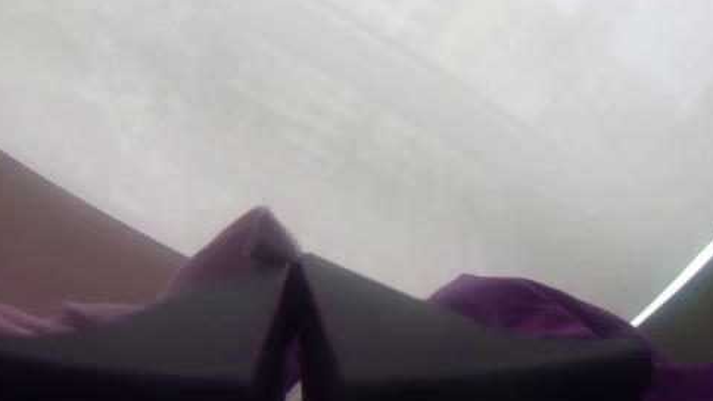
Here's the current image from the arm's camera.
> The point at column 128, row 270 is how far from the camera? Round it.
39 cm
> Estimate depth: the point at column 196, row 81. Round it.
50 cm
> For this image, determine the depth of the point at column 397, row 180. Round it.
57 cm
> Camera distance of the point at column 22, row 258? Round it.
33 cm
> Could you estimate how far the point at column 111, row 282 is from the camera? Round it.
37 cm
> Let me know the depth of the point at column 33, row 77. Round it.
49 cm
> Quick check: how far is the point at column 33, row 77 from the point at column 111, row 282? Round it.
31 cm
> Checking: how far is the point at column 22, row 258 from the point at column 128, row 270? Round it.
9 cm
